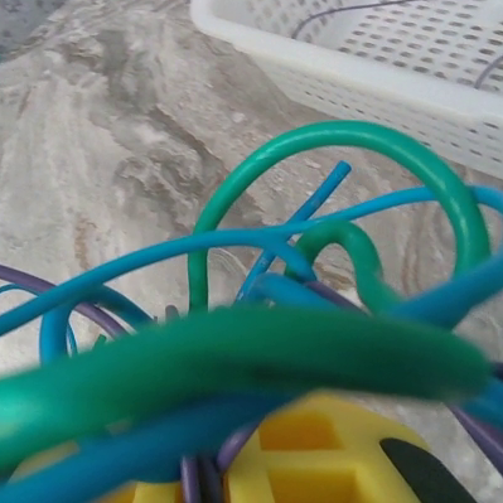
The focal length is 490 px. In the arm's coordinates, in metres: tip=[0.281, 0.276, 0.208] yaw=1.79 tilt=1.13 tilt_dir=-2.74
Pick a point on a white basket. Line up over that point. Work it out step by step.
White basket: pixel (385, 80)
Where the gripper would land: (349, 499)
Gap right in the image ~ 0.063 m
Gap up in the image ~ 0.152 m
Image right, in the arm's axes = (cos(yaw), sin(yaw)) = (cos(1.79), sin(1.79)) = (-0.217, 0.976)
Image up, in the arm's axes = (-sin(yaw), cos(yaw)) = (-0.976, -0.217)
Move = gap right * image right + gap up * image up = 0.063 * (-0.217, 0.976) + 0.152 * (-0.976, -0.217) = (-0.162, 0.029) m
Goal = tip + move = (0.281, 0.276) + (-0.162, 0.029) = (0.119, 0.305) m
Length of the move = sqrt((-0.162)**2 + 0.029**2) = 0.165 m
Already lined up (within 0.02 m)? 0.165 >= 0.02, so no
